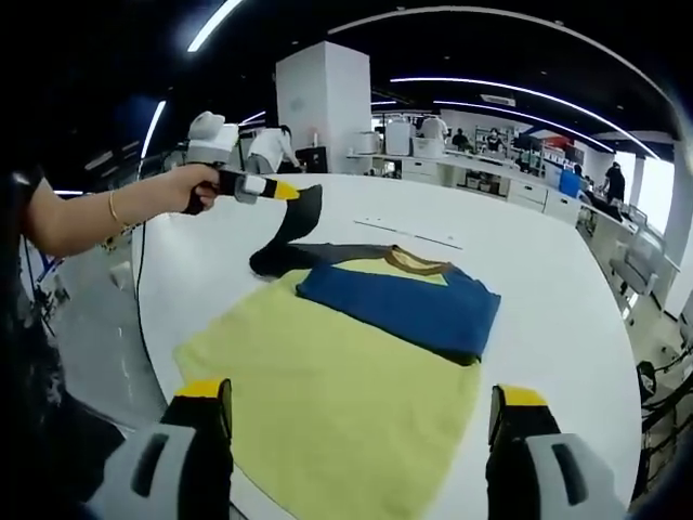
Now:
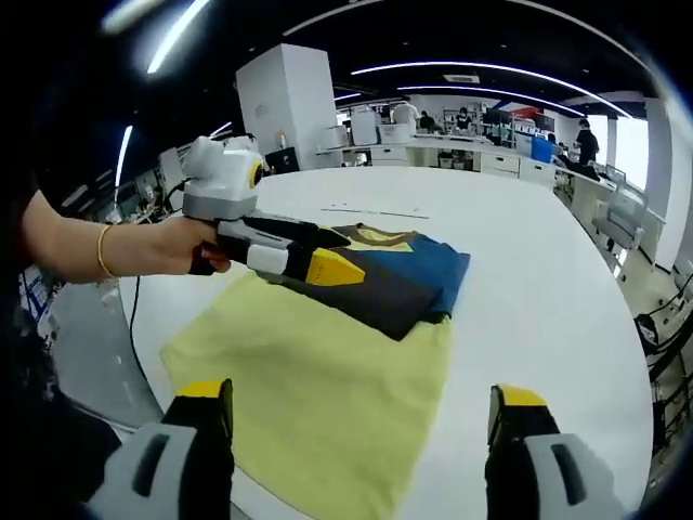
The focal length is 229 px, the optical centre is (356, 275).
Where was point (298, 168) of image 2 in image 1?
[327, 169]
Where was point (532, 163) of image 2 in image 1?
[559, 196]
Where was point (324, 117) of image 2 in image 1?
[358, 121]
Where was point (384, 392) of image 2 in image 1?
[410, 426]
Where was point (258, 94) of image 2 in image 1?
[296, 88]
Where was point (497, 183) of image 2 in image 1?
[527, 217]
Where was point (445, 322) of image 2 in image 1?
[475, 366]
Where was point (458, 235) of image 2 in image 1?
[488, 269]
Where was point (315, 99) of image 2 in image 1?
[352, 101]
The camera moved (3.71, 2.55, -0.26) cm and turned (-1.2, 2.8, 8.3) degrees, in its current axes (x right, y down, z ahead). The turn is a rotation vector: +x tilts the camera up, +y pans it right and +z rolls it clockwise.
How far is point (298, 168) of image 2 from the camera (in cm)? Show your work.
Same point in image 1: (327, 169)
Lens distortion: too large to triangulate
Depth: about 259.6 cm
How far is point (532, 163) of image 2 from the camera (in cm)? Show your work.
Same point in image 1: (559, 196)
Lens distortion: too large to triangulate
Depth: about 147.3 cm
